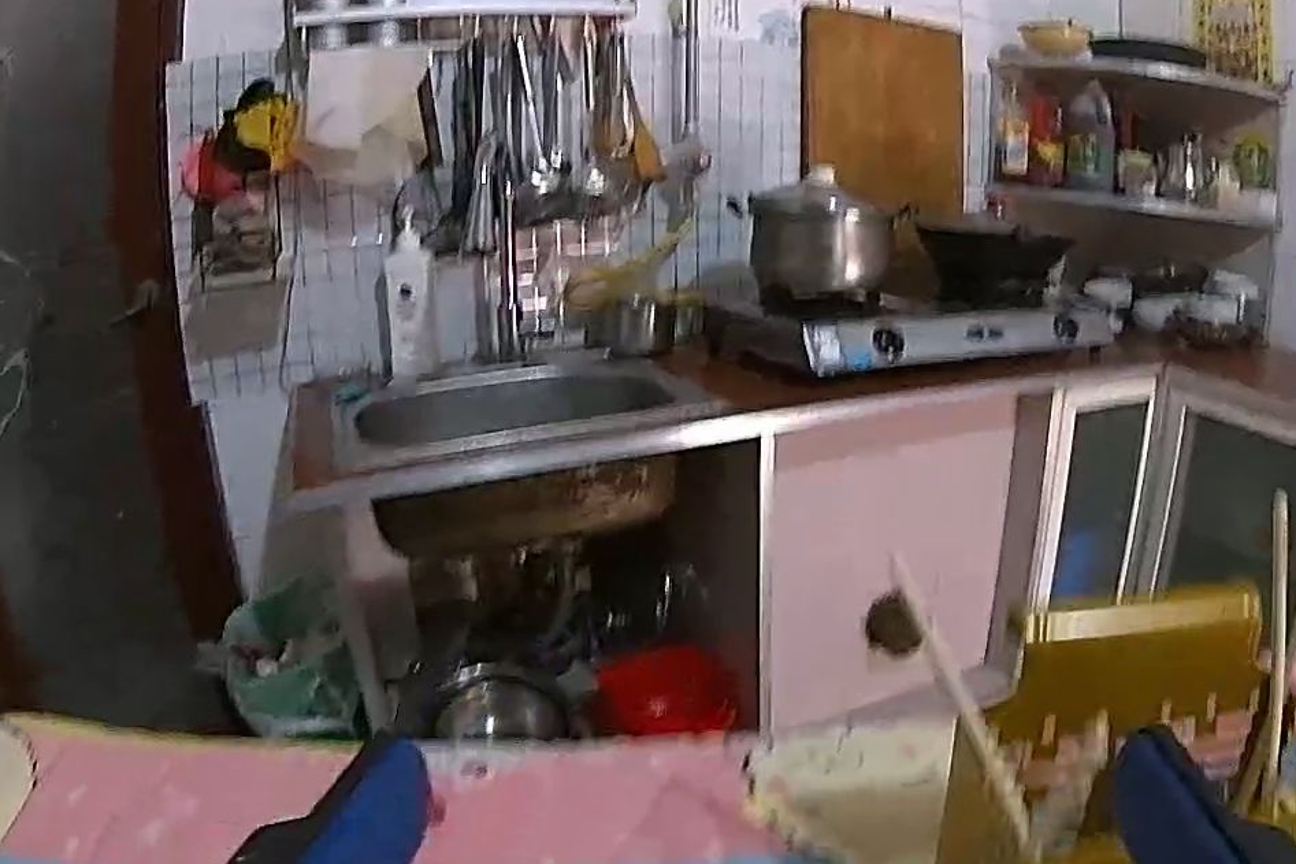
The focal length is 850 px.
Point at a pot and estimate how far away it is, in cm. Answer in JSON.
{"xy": [816, 238], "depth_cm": 128.8}
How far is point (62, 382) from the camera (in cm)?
107.6
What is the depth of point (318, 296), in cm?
126.8
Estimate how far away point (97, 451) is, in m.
1.15
